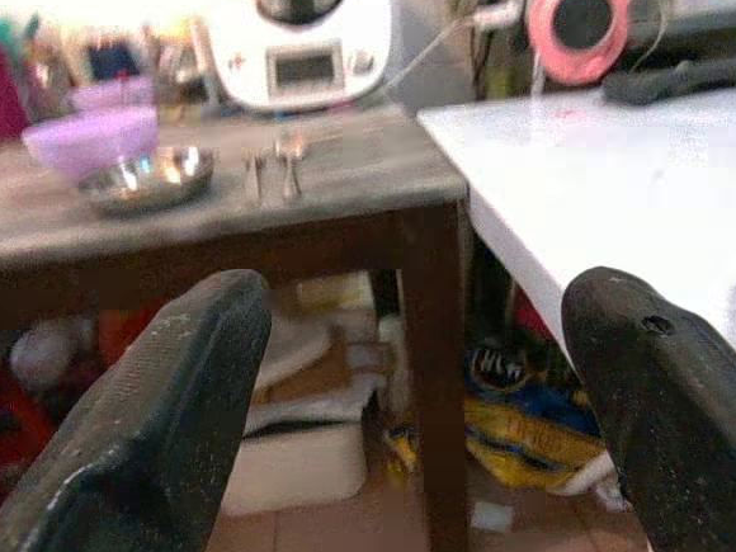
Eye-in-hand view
(1) Let me know the depth of pixel 499,399. Reply in plain English.
Solution: Roughly 880 mm from the viewpoint.
(2) depth of pixel 539,206
Reply in plain English.
Solution: I'd estimate 401 mm.
(3) So which is further, pixel 251,279 or pixel 529,541? Reply in plain English.
Solution: Pixel 529,541 is more distant.
(4) Estimate the camera's range to pixel 170,69. Reply in plain English.
Solution: Its depth is about 986 mm.
(5) How far away from the viewer does pixel 697,400 sit? Reply in plain English.
Solution: It's roughly 62 mm from the lens.
(6) So how far away from us is pixel 286,348 in this picture? Reply in plain English.
Solution: Somewhere near 940 mm.
